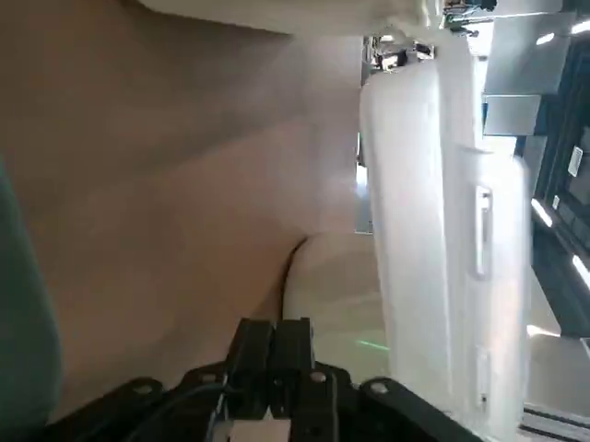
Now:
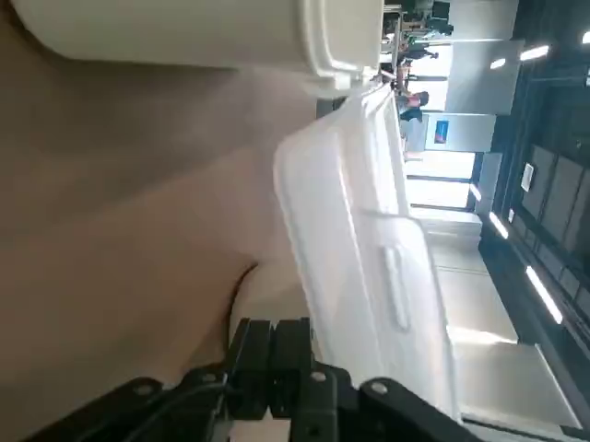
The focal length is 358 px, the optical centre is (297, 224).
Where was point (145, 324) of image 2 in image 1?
[210, 287]
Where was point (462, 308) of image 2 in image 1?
hidden
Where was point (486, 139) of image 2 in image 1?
[529, 121]
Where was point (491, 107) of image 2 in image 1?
[536, 86]
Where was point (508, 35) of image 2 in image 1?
[557, 7]
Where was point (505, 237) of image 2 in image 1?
[549, 225]
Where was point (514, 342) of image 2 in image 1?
[557, 335]
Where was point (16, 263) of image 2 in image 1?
[104, 213]
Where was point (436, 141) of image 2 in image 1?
hidden
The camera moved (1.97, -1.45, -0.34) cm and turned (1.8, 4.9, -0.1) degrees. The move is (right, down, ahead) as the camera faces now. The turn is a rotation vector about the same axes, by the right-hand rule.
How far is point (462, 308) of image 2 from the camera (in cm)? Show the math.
In image 1: hidden, so can't triangulate
Depth by eye ≈ 597.9 cm
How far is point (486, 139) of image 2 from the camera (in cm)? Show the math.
In image 1: (529, 121)
Lens distortion: small
Without the rotation = (529, 121) rotated by (-1.8, -4.9, 0.1) degrees = (486, 138)
Parallax in y = 138 - 139 = -1 px, too small to triangulate
Depth by eye ≈ 650.4 cm
